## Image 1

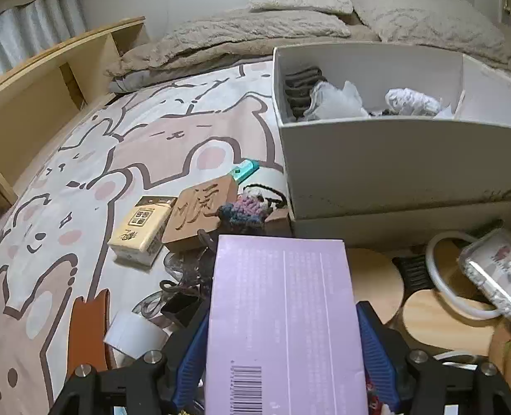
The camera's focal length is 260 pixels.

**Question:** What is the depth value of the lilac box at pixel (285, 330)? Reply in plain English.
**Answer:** About 4 in.

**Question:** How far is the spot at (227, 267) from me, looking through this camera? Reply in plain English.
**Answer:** It's roughly 4 in from the lens.

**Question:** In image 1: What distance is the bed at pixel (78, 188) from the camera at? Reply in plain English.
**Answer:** The depth is 15 in.

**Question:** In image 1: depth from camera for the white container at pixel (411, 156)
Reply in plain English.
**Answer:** The camera is 5 in from the white container at pixel (411, 156).

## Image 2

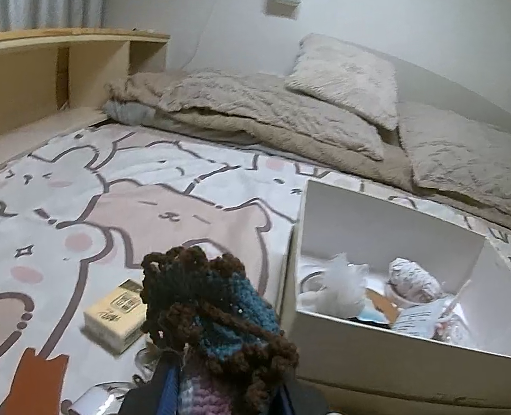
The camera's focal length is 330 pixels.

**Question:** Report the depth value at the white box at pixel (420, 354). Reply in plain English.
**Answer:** Maybe 8 in.

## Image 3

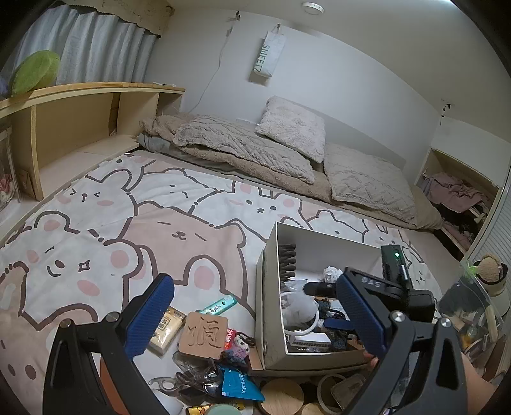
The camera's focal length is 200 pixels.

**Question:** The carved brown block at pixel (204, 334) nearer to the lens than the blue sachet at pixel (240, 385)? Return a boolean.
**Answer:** False

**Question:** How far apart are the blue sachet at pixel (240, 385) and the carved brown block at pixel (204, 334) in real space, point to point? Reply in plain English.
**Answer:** Around 4 in, point to point.

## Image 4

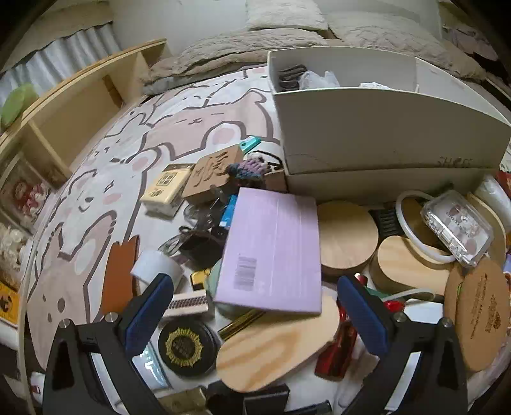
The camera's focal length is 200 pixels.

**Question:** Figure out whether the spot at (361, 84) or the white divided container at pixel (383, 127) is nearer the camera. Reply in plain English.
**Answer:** The white divided container at pixel (383, 127) is nearer the lens.

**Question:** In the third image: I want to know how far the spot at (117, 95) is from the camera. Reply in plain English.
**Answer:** Depth: 27 in.

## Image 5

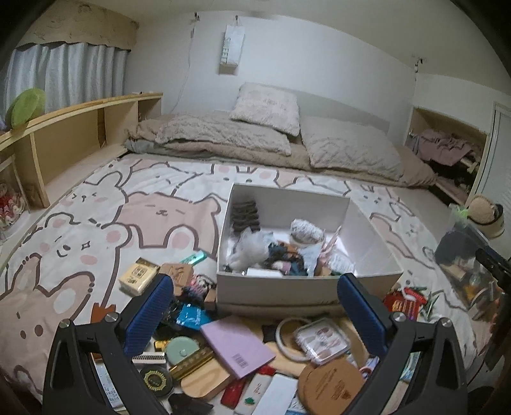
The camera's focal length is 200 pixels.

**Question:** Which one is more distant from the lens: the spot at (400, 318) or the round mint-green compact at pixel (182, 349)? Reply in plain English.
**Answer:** The round mint-green compact at pixel (182, 349) is deeper.

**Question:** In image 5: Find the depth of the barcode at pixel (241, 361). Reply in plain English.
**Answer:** 8 in or so.

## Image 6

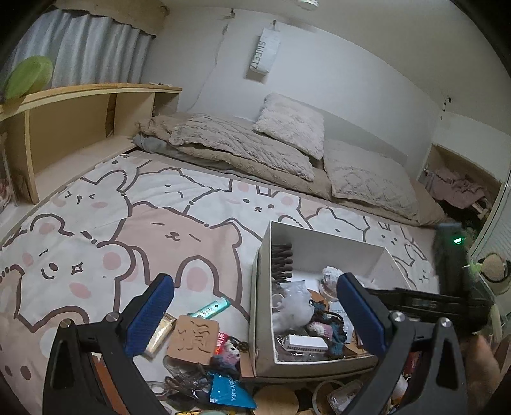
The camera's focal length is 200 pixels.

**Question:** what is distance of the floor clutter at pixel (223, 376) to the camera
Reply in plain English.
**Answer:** About 7 in from the camera.

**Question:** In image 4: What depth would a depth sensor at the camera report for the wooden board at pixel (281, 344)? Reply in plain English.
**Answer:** Maybe 4 in.

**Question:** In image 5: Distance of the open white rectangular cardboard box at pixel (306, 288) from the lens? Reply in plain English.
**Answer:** About 10 in from the camera.

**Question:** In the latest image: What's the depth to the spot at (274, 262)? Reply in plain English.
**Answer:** Depth: 15 in.

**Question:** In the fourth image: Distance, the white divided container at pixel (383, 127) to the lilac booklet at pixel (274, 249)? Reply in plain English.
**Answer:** Best guess: 5 in.

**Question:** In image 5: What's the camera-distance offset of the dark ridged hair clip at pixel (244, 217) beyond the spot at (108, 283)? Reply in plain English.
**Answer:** Approximately 6 in.

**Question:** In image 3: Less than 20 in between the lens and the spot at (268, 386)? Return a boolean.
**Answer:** True

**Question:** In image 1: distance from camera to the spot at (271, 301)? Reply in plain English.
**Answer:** About 4 in.

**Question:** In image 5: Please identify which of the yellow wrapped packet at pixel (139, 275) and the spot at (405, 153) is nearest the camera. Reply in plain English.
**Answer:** Looks like the yellow wrapped packet at pixel (139, 275).

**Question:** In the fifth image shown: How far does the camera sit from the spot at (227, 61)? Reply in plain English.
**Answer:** The depth is 35 in.

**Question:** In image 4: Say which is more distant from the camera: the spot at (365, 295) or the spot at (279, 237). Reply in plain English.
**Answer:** The spot at (279, 237) is the farther one.

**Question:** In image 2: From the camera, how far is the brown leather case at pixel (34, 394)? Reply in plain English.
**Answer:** 7 in, roughly.

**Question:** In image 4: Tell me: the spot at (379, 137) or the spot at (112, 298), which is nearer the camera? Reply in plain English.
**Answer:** The spot at (379, 137), I think.

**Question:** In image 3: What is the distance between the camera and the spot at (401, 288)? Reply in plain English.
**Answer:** 6 in.

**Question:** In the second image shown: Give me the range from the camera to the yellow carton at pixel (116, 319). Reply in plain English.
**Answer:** The depth is 11 in.

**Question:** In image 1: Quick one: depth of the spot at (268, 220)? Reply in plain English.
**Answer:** Estimated at 7 in.

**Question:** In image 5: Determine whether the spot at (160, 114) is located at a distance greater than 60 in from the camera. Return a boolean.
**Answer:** False

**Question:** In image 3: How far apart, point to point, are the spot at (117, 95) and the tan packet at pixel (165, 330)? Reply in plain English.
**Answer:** I get 43 in.

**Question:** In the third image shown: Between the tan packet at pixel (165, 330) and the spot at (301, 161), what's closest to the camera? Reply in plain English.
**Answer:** The tan packet at pixel (165, 330).

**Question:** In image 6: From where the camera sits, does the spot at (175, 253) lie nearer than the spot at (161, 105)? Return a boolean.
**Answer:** True

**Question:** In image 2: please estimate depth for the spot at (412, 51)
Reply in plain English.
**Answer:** 44 in, roughly.

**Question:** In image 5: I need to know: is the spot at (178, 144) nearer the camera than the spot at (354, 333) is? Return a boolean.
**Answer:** False

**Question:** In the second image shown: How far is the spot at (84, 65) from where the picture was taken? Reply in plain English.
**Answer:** About 38 in from the camera.

